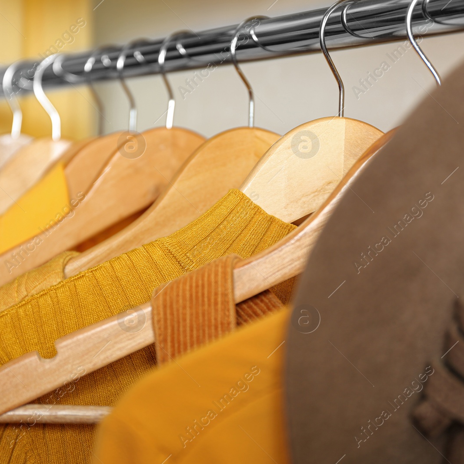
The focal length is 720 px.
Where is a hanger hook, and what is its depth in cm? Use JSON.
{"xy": [239, 71], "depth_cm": 43.1}
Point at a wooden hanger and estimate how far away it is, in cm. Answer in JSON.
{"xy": [124, 342], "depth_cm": 27.0}
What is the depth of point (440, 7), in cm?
31.6
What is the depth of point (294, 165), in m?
0.351
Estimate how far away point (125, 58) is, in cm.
47.8
